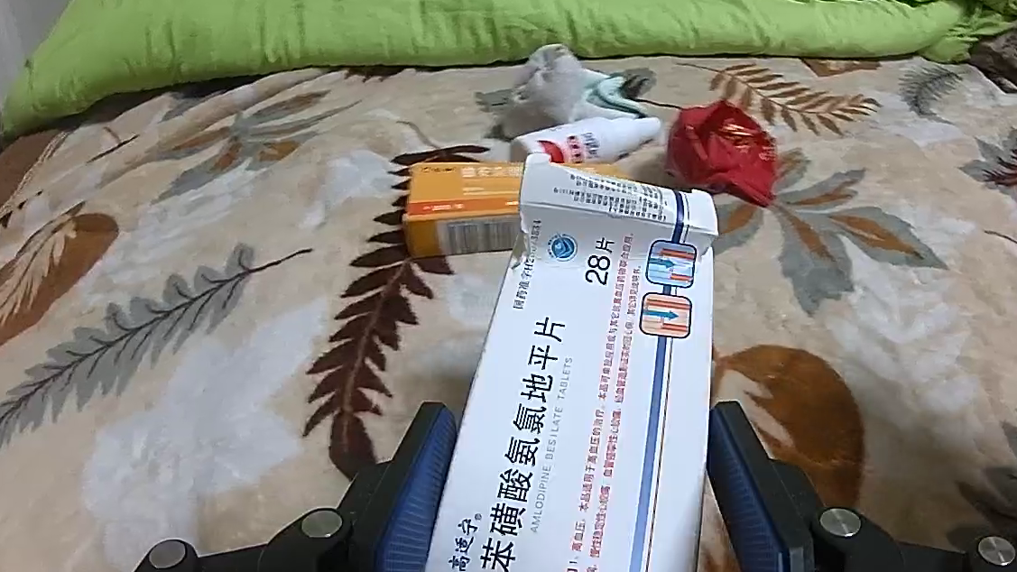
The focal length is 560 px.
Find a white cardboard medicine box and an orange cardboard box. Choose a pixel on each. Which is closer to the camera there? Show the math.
White cardboard medicine box: pixel (586, 438), depth: about 10.8 cm
Orange cardboard box: pixel (464, 207), depth: about 24.2 cm
Depths: 10.8 < 24.2
Answer: white cardboard medicine box
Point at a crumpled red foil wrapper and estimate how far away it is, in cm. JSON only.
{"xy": [721, 149], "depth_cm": 28.6}
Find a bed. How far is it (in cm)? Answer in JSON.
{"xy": [134, 392], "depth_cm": 17.0}
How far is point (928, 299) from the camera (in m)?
0.234
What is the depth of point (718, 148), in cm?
28.4
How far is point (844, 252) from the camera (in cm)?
26.5
